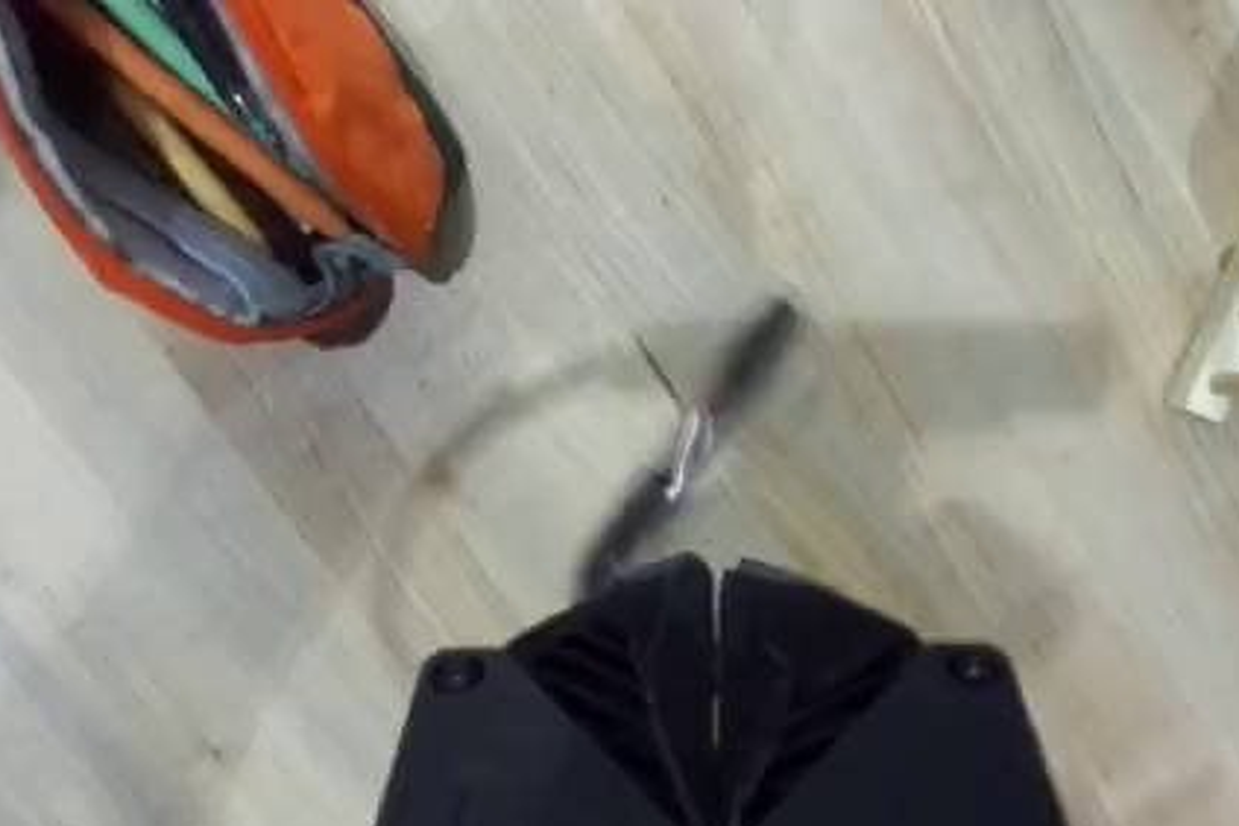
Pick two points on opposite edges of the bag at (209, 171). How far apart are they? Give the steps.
Real span ≈ 13.2 cm
Opposite edges: (19, 171), (467, 171)
Span in the image = 467 - 19 = 448 px
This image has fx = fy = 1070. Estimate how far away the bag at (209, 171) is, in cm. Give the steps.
Distance from the camera = focal length × real span / span in the image = 1070 × 13.2 / 448 = 31.5 cm
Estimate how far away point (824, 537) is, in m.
0.383
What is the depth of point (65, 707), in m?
0.381
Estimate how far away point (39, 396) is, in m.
0.364
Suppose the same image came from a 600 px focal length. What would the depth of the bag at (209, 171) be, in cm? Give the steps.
Distance from the camera = focal length × real span / span in the image = 600 × 13.2 / 448 = 17.7 cm
